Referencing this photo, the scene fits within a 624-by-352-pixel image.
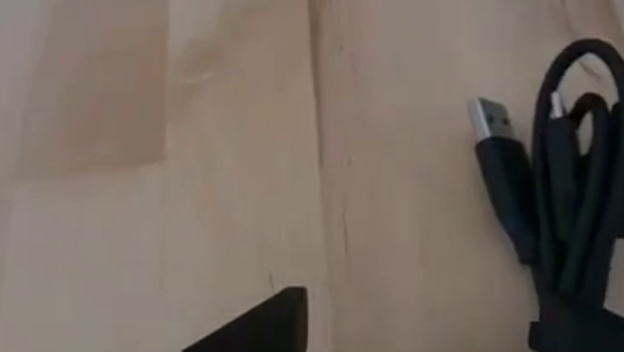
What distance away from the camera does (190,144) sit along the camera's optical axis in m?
0.166

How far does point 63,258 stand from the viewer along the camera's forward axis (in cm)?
16.0

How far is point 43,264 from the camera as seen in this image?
16.1 cm

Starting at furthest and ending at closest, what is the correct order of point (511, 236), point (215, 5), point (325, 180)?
point (215, 5) > point (325, 180) > point (511, 236)

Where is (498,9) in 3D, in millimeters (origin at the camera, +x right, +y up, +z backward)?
(56, 50, -163)

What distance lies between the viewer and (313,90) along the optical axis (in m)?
0.165

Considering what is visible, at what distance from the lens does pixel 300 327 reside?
9.7 cm

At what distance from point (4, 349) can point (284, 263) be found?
78 mm

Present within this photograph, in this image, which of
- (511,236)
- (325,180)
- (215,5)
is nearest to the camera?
(511,236)

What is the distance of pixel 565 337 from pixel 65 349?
0.125m

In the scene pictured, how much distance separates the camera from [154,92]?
0.177m

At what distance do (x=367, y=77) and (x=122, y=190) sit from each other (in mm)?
78

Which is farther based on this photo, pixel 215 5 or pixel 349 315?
pixel 215 5

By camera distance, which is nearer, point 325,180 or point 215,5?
point 325,180

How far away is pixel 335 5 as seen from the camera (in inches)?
6.92

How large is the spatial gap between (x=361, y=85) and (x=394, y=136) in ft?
0.064

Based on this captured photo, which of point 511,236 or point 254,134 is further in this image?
point 254,134

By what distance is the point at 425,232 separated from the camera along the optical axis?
14.0cm

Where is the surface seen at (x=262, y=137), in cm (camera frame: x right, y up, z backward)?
(-1.3, 1.1, -16.2)

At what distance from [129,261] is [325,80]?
0.247 ft

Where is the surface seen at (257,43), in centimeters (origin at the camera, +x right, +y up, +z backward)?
(-1.6, 4.0, -17.6)

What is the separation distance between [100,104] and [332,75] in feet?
0.235

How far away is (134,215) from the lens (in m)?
0.161
